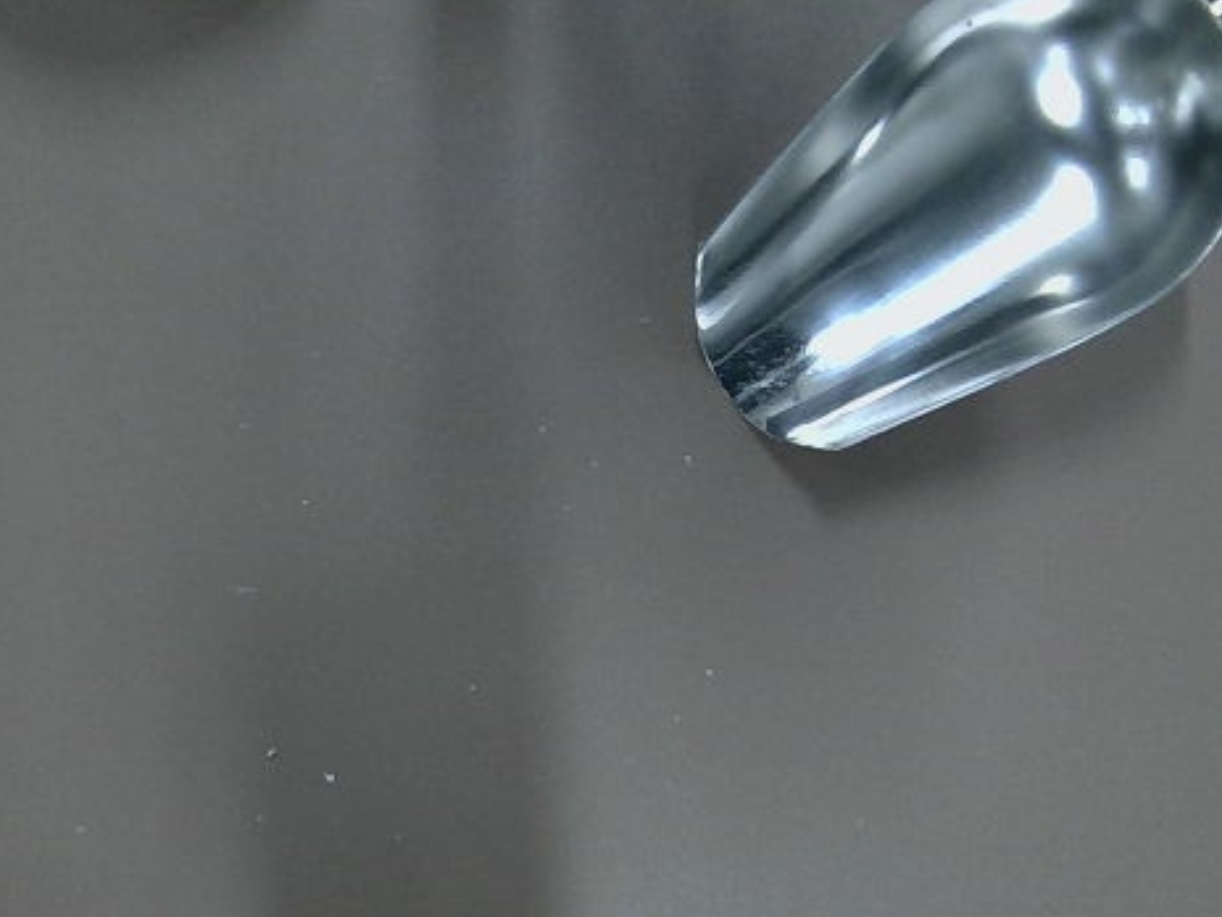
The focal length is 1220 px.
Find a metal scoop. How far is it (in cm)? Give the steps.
Pixel: (1031, 164)
Endpoints: (878, 54), (1137, 313)
Size in pixels = sqrt((1137 - 878)**2 + (313 - 54)**2) = 366 px
Actual size ~ 9.6 cm
Depth = focal length * actual size / size in pixels = 1220 * 9.6 / 366 = 32.0 cm
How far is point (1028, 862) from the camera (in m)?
0.352
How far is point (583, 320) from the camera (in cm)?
36.0
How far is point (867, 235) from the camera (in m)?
0.328
